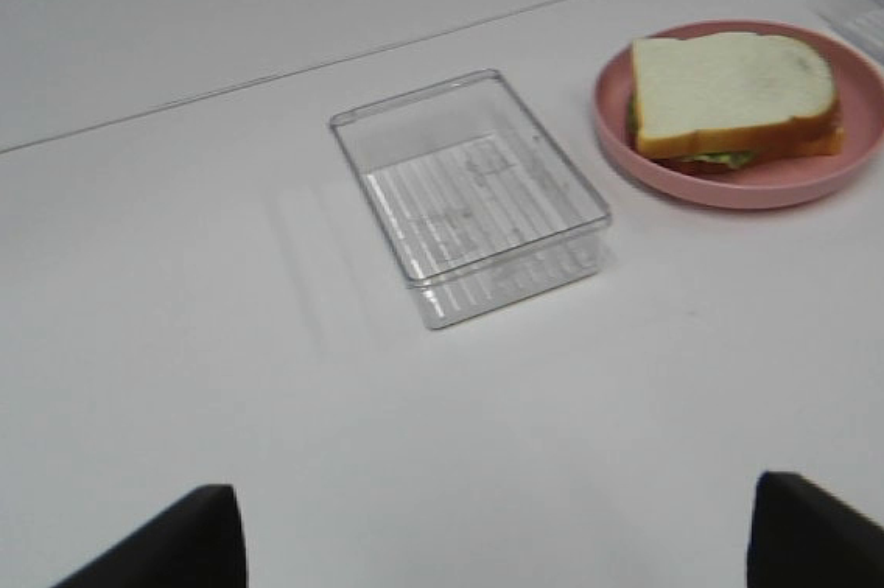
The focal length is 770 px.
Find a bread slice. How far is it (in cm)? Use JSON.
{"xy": [724, 91], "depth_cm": 53.6}
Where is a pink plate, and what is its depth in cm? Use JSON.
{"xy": [786, 181], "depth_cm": 53.4}
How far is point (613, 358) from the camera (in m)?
0.454
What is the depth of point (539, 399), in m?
0.439
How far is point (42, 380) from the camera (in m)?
0.476
